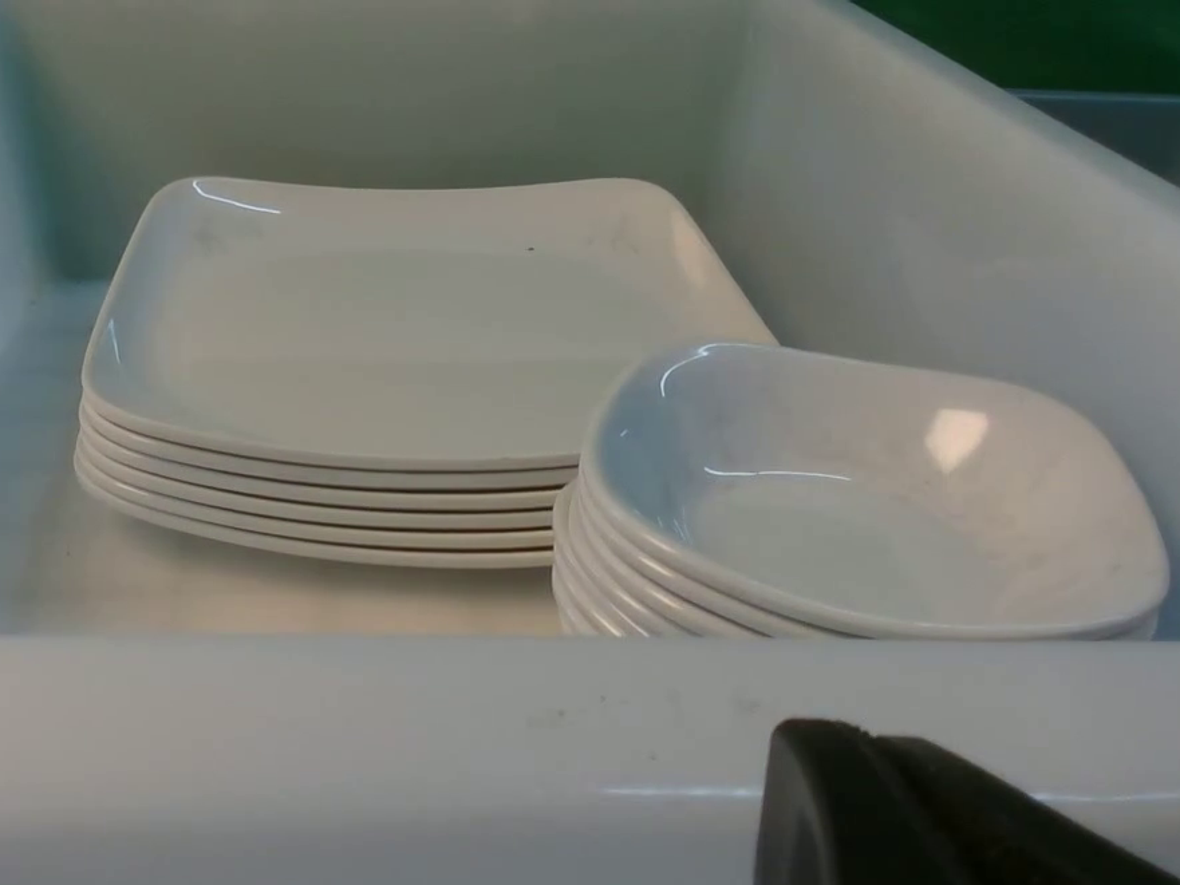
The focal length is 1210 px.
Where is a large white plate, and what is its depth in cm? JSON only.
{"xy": [355, 330], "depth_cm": 46.5}
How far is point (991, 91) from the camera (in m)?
0.390
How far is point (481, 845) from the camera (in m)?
0.148
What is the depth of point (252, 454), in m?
0.356
